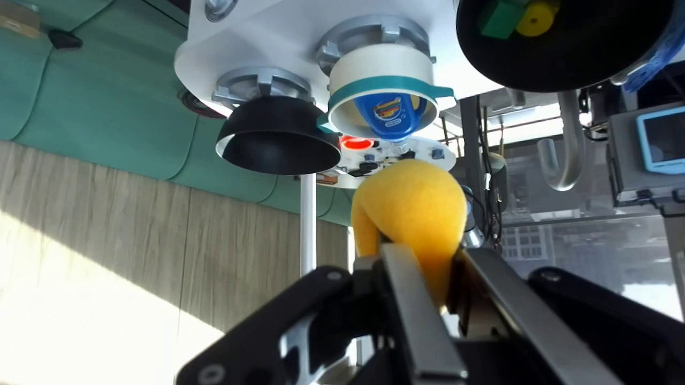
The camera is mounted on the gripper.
Who's closer to the camera, the spot at x=267, y=261 or the yellow toy near x=417, y=198? Format: JSON -> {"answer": "yellow toy near x=417, y=198"}
How far is the spot at x=560, y=62 from the blue bottle near x=390, y=115? [feet] Format: JSON -> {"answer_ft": 0.6}
How far do you reckon the spot at x=122, y=59 is from the spot at x=277, y=292? [feet] Format: JSON -> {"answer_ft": 6.7}
Which sits further from the lens, the spot at x=621, y=132 or the spot at x=465, y=122? Format: JSON -> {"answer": "spot at x=465, y=122"}
